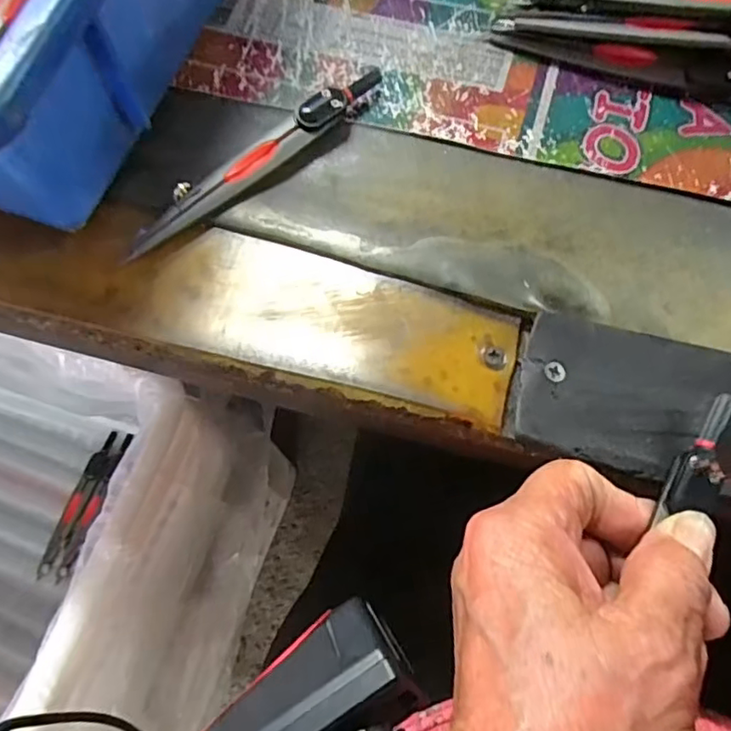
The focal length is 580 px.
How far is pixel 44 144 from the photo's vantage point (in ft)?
0.63

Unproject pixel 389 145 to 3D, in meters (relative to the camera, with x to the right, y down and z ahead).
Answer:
(0.010, -0.093, 0.247)

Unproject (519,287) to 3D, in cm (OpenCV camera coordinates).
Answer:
(5.8, -2.9, 21.7)

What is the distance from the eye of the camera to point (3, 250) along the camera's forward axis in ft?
0.77

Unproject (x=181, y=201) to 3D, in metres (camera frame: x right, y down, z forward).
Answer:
(-0.072, -0.065, 0.229)

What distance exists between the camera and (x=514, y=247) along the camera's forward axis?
223 mm

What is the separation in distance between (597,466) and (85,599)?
259mm

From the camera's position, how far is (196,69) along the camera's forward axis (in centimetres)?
26.2

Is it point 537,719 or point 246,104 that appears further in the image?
point 246,104

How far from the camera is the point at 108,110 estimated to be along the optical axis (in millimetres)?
218

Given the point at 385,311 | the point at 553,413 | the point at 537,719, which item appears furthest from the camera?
the point at 385,311

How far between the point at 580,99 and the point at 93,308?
22.0cm

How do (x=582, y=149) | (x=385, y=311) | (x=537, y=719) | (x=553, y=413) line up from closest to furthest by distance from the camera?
(x=537, y=719) < (x=553, y=413) < (x=385, y=311) < (x=582, y=149)

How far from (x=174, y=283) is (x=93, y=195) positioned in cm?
4.7

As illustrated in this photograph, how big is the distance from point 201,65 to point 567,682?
10.73 inches

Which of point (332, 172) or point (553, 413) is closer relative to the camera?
point (553, 413)

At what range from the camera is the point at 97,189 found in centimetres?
22.7

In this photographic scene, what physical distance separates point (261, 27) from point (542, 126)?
138 mm

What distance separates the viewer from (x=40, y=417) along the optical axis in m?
0.52

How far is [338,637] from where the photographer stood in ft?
0.51

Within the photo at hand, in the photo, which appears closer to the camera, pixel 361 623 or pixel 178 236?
pixel 361 623

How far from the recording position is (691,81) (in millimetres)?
245

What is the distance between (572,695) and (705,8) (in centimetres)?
25.7
